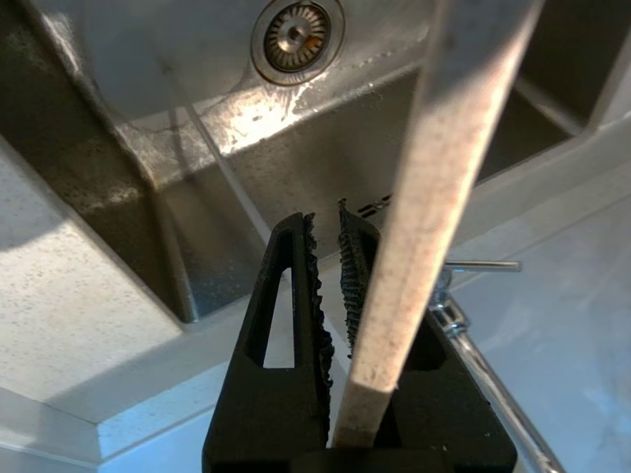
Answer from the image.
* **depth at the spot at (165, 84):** 49.9 cm
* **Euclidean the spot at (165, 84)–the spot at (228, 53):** 7.8 cm
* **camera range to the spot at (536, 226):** 60.0 cm
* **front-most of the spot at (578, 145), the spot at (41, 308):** The spot at (41, 308)
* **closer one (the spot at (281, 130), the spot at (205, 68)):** The spot at (205, 68)
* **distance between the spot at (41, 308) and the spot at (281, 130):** 36.5 cm
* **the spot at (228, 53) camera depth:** 50.7 cm
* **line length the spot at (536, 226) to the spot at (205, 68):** 44.7 cm
